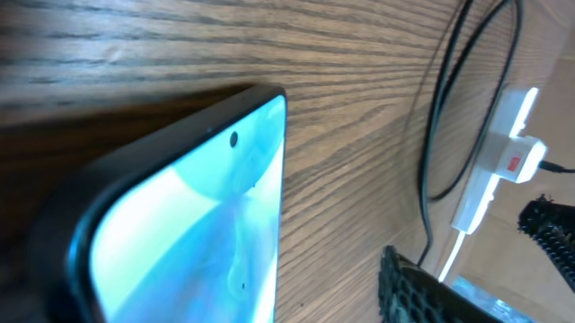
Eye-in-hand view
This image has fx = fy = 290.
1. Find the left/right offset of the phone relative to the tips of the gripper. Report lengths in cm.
left: 2.5
